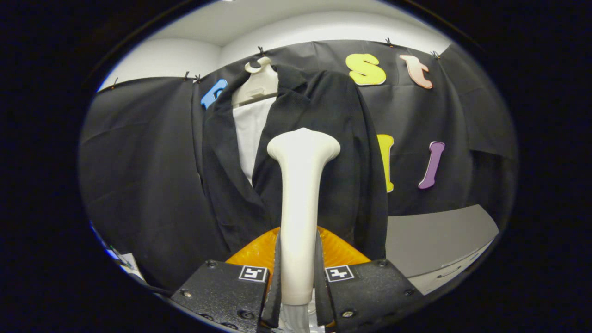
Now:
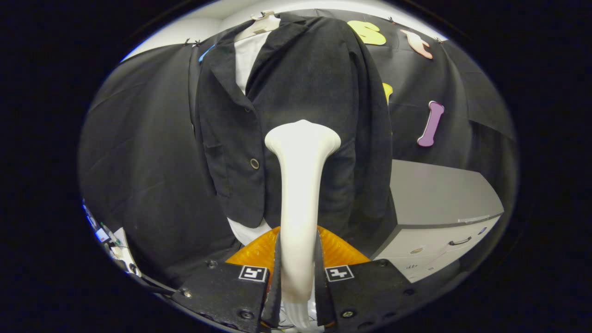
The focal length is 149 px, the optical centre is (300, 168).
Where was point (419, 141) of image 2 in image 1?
[420, 185]
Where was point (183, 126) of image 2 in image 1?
[189, 175]
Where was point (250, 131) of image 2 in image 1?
[261, 222]
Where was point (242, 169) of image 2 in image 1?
hidden
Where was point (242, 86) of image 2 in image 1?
[248, 175]
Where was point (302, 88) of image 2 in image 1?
hidden
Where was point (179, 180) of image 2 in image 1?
[188, 226]
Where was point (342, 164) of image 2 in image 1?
hidden
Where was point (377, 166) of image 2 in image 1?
[373, 244]
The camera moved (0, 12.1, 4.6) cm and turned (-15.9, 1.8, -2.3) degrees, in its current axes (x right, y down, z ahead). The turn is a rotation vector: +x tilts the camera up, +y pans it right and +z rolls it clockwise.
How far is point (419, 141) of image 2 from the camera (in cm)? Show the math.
In image 1: (420, 185)
Lens distortion: too large to triangulate
Depth ~ 55.0 cm
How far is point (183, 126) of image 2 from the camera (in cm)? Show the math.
In image 1: (189, 175)
Lens distortion: too large to triangulate
Depth ~ 69.3 cm
